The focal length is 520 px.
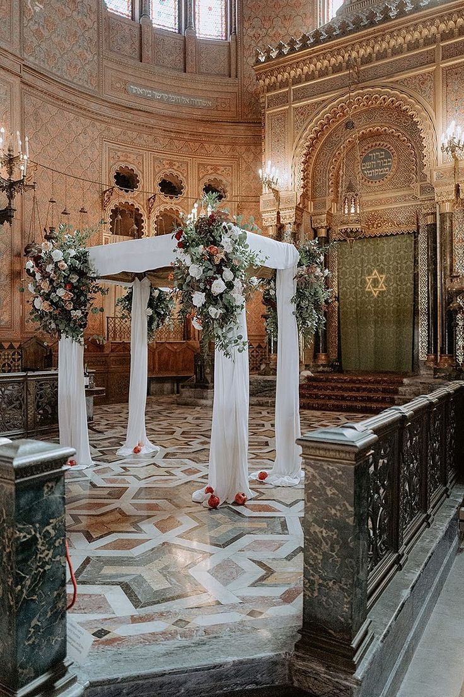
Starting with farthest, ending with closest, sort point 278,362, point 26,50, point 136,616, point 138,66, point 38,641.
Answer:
point 138,66 > point 26,50 > point 278,362 > point 136,616 > point 38,641

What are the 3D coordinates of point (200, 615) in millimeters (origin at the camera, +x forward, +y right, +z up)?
(2582, -159, -1329)

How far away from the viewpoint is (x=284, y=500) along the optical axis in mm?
4547

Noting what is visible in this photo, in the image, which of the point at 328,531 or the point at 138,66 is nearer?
the point at 328,531

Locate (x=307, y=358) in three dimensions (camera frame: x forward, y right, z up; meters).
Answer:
(12.76, 1.86, -0.26)

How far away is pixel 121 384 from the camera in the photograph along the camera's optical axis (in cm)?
1219

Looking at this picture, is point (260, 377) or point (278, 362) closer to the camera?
point (278, 362)

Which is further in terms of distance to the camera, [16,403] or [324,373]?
[324,373]

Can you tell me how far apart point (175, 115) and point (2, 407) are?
9.37m

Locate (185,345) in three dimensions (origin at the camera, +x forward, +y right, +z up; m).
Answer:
(13.41, -1.20, 0.07)

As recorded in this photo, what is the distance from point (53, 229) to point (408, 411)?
8.70 metres

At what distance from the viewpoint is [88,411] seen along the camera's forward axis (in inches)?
336

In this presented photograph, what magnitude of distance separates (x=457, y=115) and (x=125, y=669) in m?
11.2

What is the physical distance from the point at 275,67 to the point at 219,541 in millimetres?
12073

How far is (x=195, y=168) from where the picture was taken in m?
13.5

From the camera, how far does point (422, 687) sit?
264cm

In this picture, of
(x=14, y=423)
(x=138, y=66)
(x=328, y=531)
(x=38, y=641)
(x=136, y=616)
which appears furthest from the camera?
(x=138, y=66)

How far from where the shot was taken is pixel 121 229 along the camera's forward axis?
44.8ft

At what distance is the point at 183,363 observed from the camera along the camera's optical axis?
1336cm

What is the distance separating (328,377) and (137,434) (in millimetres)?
5965

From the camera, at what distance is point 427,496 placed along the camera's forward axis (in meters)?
3.94

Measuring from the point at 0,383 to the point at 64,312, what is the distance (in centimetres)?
165

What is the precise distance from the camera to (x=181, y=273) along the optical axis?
14.2ft
